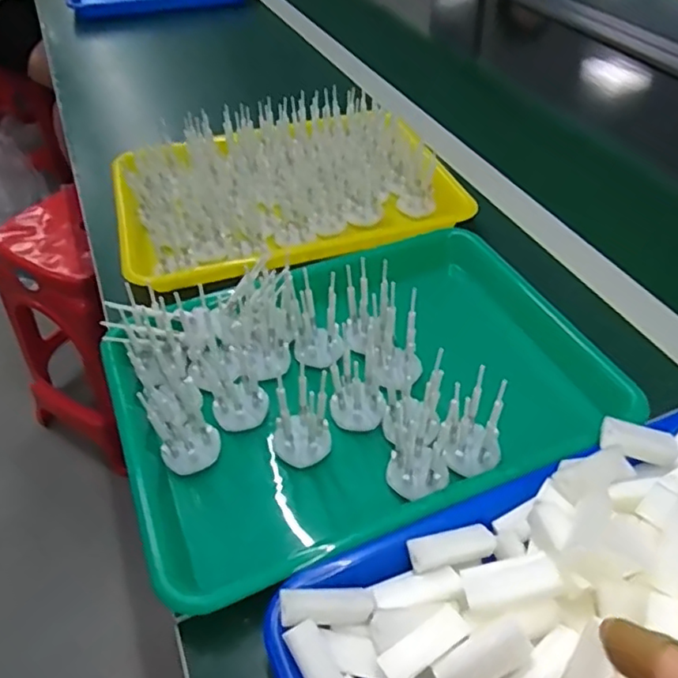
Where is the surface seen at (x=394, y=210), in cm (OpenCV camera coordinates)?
(5.7, -13.0, 61.7)

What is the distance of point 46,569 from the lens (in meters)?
1.124

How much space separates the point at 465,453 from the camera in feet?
1.305

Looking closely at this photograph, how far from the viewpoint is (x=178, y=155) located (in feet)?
2.060

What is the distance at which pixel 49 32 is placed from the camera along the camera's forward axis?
104.5 cm

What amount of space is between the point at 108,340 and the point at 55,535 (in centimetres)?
87.7

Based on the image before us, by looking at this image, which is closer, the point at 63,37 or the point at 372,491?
the point at 372,491

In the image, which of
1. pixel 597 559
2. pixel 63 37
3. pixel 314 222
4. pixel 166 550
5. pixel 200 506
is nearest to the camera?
pixel 597 559

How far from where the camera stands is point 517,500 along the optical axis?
36.0 centimetres

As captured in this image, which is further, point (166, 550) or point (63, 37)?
point (63, 37)

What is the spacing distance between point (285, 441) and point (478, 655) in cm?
16.9

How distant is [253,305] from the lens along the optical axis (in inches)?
17.86

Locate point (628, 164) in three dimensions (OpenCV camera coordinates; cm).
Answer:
(82.6, -49.7, 173.2)

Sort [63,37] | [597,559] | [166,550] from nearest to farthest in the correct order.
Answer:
[597,559], [166,550], [63,37]

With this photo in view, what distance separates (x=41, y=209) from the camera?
104.2 cm

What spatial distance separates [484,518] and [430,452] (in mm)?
58

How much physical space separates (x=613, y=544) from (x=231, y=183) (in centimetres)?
47.3

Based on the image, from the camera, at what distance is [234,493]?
1.314ft

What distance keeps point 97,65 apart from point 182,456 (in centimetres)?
107.9

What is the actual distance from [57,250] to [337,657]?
0.895 m

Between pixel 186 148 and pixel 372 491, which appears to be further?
pixel 186 148

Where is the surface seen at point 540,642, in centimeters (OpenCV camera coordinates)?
(9.8, 14.8, 29.6)

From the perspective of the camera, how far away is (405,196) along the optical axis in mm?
596
